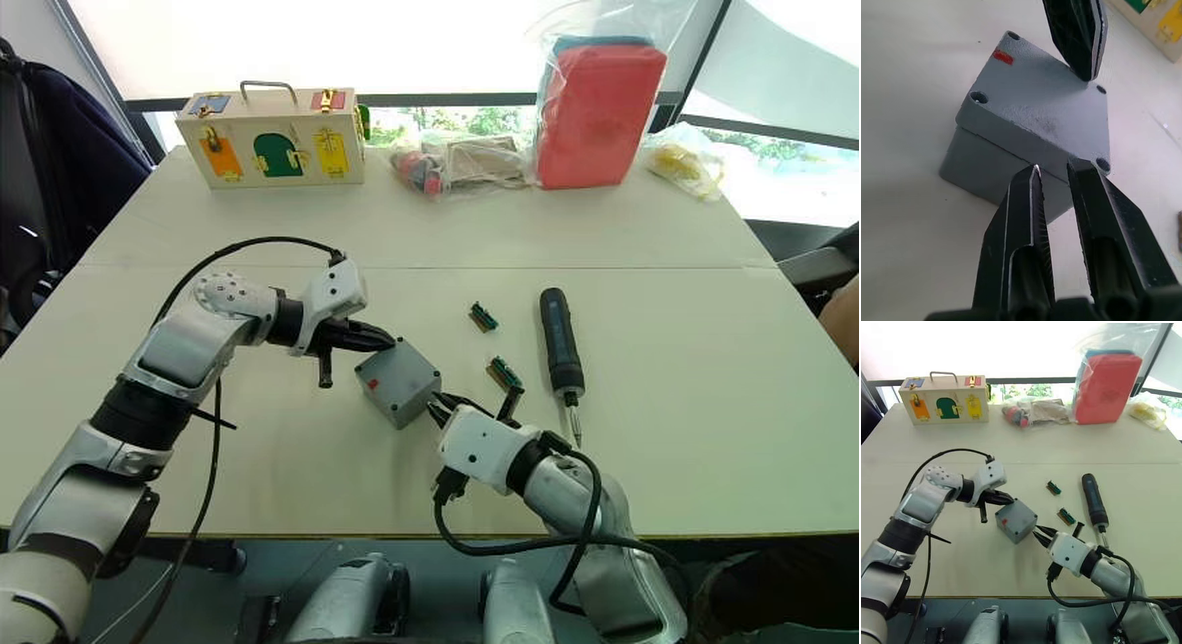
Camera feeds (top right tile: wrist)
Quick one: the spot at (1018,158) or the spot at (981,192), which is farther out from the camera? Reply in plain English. The spot at (981,192) is farther.
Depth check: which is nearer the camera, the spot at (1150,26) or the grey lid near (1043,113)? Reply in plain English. Closer: the grey lid near (1043,113)
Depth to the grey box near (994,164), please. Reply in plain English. Close to 12.4 cm.
